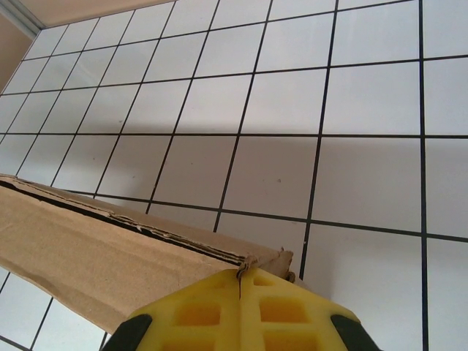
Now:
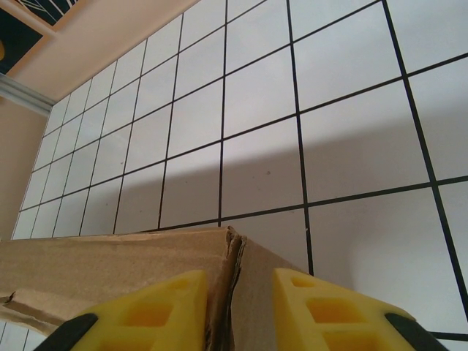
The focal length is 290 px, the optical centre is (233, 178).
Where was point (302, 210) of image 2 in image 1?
[304, 224]
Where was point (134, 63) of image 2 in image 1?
[155, 22]
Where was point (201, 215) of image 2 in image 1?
[201, 200]
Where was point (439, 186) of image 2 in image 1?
[428, 238]
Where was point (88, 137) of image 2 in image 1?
[83, 80]
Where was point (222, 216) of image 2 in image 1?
[223, 207]
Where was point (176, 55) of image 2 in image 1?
[205, 32]
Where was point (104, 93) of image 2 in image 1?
[112, 40]
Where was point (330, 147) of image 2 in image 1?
[343, 176]
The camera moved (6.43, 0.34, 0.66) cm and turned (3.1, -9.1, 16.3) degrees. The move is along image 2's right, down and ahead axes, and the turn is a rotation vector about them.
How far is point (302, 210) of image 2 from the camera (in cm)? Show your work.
In image 1: (304, 224)
Lens distortion: small
With the camera's turn undone = (304, 224) rotated by (-3.1, 9.1, -16.3) degrees = (369, 213)
Parallax in x = 369 − 302 = 67 px
Pixels from centre = 369 − 233 = 136 px
Depth = (focal length × move right − pixels from centre × move ahead) / parallax = (290 × 6.43 − 136 × 0.66) / 67 = (1864.7 − 89.76) / 67 = 1774.94 / 67 = 26.5 cm
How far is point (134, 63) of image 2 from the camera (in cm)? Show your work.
In image 1: (155, 22)
Lens distortion: small
With the camera's turn undone = (155, 22) rotated by (-3.1, 9.1, -16.3) degrees = (168, 67)
Parallax in x = 168 − 134 = 34 px
Pixels from centre = 168 − 233 = -65 px
Depth = (focal length × move right − pixels from centre × move ahead) / parallax = (290 × 6.43 − (-65) × 0.66) / 34 = (1864.7 − (-42.9)) / 34 = 1907.6 / 34 = 56.1 cm
